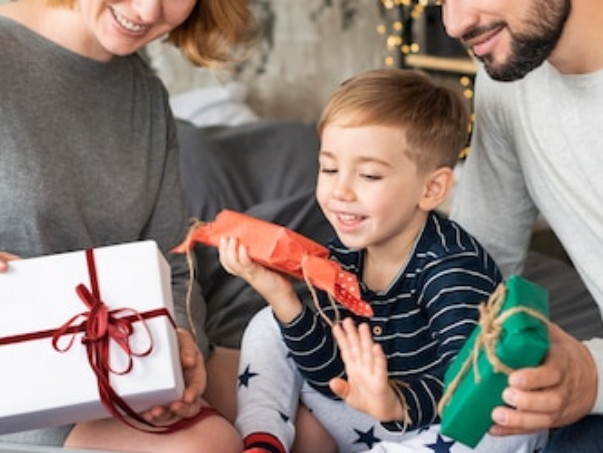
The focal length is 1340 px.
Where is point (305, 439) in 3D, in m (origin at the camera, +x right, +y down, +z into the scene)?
(0.01, 0.32, 2.04)

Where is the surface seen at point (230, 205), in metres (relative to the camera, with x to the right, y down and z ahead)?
(-0.15, -0.04, 2.89)

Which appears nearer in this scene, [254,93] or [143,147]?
[143,147]

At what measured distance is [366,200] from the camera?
1.92 metres

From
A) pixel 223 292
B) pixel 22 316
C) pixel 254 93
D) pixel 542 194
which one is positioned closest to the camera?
pixel 22 316

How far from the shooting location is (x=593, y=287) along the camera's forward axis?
6.50 ft

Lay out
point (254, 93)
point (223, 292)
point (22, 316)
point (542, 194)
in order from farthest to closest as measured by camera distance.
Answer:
point (254, 93)
point (223, 292)
point (542, 194)
point (22, 316)

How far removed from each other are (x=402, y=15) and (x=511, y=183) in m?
1.89

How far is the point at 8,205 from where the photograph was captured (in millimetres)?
1918

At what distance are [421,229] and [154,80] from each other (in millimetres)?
519

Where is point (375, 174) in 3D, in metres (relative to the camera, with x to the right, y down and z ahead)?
(0.11, -0.07, 1.93)

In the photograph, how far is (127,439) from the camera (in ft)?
6.20

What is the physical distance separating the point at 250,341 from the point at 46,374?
48 centimetres

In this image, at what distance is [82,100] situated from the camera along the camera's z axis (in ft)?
6.67

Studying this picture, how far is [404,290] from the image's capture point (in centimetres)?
196

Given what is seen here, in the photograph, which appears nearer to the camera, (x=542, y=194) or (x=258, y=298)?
(x=542, y=194)

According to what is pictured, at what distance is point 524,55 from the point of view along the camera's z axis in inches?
72.1

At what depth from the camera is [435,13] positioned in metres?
3.93

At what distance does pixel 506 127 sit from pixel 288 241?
0.45 m

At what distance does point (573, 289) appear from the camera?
2723 mm

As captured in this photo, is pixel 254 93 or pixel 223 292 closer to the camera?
pixel 223 292

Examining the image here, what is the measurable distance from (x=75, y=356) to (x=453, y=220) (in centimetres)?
77

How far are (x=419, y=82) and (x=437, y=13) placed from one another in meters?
1.95
